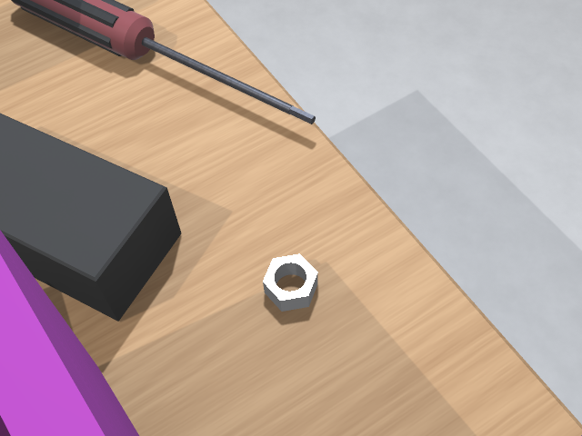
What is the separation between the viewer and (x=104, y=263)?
222 mm

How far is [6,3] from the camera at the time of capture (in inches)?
13.10

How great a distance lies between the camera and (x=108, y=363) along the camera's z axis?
0.24 m

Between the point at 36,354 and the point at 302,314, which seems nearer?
the point at 36,354

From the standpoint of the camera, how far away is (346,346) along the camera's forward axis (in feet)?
0.78

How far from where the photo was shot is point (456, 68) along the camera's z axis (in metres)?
1.36

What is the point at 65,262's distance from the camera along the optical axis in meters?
0.22

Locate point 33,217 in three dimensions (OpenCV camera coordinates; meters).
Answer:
(-0.082, 0.000, 0.232)

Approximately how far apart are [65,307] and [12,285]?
0.448 feet

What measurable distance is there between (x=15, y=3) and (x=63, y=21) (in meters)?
0.03

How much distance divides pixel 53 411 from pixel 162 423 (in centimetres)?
12.5

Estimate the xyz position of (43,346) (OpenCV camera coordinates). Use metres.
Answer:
(-0.038, 0.020, 0.111)

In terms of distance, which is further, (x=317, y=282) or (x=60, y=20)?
(x=60, y=20)

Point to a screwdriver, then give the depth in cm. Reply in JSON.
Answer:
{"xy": [133, 38], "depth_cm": 29.6}

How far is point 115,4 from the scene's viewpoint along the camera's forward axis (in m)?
0.30

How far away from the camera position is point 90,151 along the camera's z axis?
285 millimetres

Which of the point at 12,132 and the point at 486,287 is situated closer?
the point at 12,132
